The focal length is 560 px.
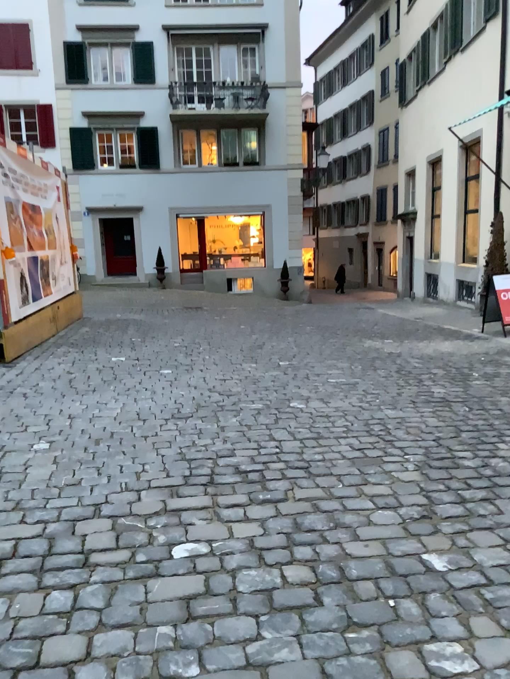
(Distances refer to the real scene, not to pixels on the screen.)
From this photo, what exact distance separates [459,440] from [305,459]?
1.09 meters

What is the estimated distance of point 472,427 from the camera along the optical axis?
156 inches

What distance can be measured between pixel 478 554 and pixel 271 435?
1.69 m

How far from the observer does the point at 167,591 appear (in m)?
2.07

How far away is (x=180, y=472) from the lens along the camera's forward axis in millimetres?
3156

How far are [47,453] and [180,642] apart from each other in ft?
6.30

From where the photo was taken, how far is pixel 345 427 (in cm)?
398

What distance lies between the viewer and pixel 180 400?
15.0ft

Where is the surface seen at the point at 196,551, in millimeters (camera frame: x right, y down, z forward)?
(-238, 913, 2336)

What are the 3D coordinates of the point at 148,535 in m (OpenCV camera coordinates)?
(-0.46, 0.89, 2.46)

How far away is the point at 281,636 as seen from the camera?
72.8 inches

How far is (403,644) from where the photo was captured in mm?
1810

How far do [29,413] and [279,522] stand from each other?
98.1 inches

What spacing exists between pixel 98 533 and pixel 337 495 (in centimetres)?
118

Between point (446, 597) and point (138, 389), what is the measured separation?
335cm

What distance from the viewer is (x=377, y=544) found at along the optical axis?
7.87ft

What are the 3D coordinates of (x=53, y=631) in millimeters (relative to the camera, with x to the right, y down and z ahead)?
(-664, 991, 1861)

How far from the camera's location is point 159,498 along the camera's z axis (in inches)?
111
